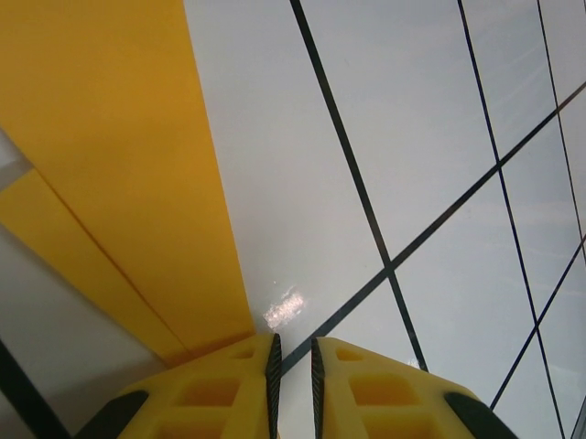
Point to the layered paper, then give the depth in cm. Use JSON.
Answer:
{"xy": [111, 165], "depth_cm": 7.4}

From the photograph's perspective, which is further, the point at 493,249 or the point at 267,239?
the point at 493,249

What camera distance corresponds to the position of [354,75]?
0.119 metres

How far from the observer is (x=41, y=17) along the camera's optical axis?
0.218 ft

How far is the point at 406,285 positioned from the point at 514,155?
0.115 m

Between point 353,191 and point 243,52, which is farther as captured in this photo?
point 353,191

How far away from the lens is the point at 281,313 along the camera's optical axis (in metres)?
0.100

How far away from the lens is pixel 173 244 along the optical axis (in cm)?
8.1

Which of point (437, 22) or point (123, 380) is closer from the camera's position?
point (123, 380)

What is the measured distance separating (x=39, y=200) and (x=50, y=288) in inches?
0.66

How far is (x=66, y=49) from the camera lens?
0.226 feet

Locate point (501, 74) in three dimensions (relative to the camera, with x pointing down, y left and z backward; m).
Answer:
(-0.077, -0.109, -0.186)

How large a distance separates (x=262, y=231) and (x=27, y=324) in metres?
0.054

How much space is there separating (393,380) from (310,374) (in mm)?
42

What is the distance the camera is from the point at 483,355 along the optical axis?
16.9 cm

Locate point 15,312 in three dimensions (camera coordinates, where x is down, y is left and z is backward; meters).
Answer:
(0.016, 0.050, -0.065)

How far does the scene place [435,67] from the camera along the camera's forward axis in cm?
14.9

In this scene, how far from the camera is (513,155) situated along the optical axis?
0.193 metres
